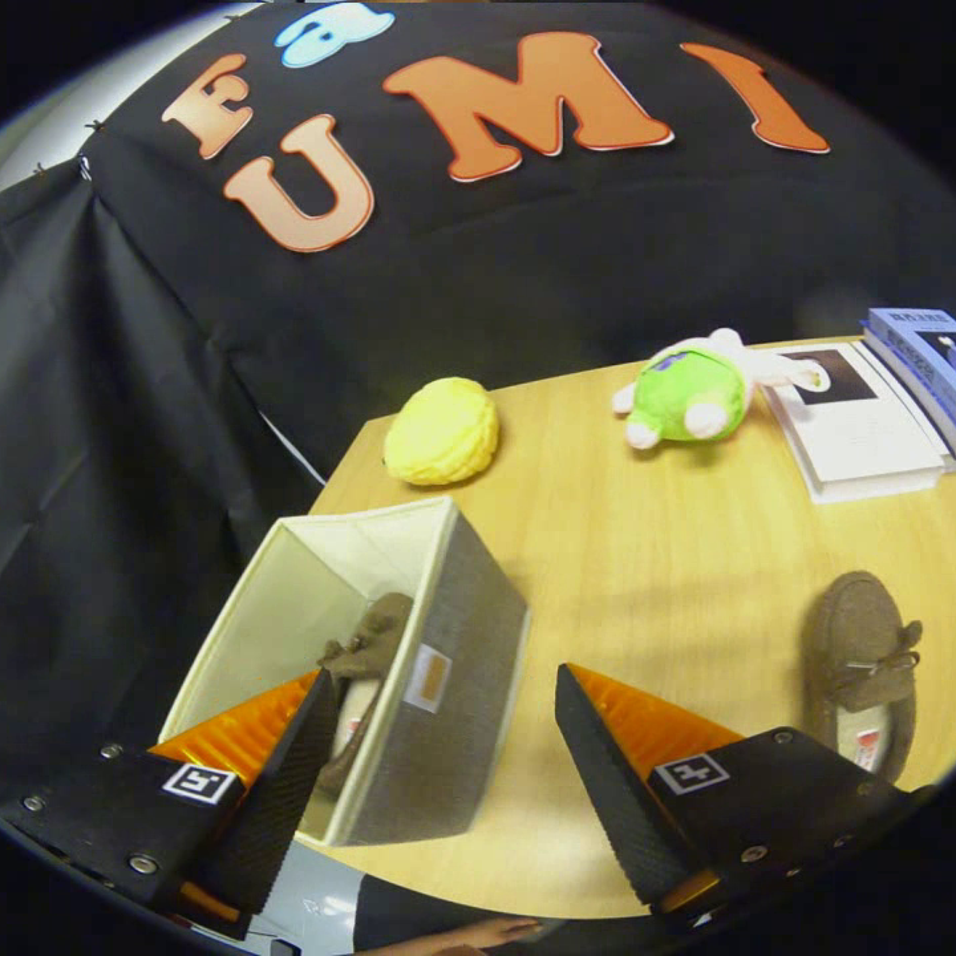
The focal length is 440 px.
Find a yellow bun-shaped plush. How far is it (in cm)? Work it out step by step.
Pixel: (440, 440)
Endpoints: (389, 431), (498, 431)
Apparent size = 498 - 389 = 109 px
Physical size: about 13.7 cm
Distance = focal length * physical size / apparent size = 440 * 13.7 / 109 = 55.3 cm
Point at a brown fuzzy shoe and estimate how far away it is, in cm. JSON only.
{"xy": [357, 661], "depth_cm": 37.4}
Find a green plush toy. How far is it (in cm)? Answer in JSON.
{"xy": [681, 402], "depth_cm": 35.9}
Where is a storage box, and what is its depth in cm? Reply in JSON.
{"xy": [333, 562], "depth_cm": 39.5}
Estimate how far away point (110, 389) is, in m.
0.71
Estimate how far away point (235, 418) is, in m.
0.90
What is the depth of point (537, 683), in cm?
32.5
